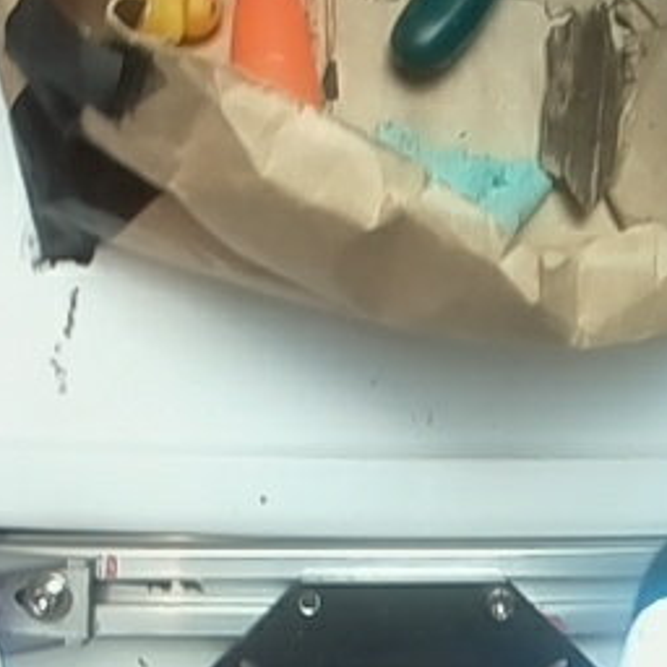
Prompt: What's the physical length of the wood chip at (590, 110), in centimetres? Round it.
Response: approx. 7 centimetres

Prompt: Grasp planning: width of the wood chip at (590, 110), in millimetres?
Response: approx. 28 millimetres

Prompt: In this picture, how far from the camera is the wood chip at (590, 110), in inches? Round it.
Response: approx. 12 inches

